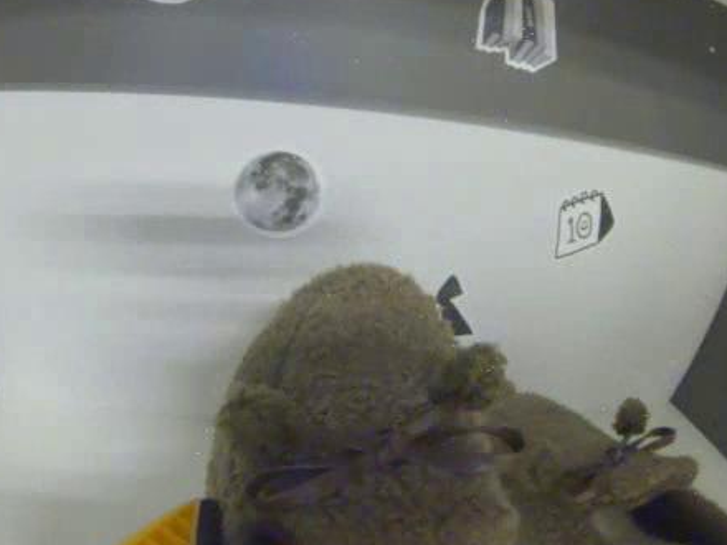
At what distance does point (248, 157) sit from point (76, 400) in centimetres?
19.1

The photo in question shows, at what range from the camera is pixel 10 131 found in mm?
193

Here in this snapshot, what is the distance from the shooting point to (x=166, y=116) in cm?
21.0

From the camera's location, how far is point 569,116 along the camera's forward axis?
0.26 meters

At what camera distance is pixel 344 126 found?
0.762ft

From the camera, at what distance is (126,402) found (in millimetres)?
276

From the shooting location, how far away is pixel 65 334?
0.814 feet

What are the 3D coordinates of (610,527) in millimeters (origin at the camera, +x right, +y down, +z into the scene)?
(110, 117, 176)

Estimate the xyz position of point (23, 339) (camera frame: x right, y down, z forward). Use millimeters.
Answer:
(-183, 46, 244)

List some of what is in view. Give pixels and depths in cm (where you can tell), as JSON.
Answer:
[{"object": "white shoe cabinet", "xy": [86, 293], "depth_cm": 24.0}, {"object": "fuzzy brown lace-tied slipper", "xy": [359, 425]}]

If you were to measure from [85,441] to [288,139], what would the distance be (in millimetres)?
214

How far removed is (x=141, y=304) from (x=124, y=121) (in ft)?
0.35

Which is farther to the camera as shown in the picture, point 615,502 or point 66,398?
point 66,398

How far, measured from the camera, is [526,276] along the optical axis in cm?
29.6

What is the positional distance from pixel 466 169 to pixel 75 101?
0.623ft

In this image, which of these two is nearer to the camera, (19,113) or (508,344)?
(19,113)

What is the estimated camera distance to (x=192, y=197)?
23.1 cm
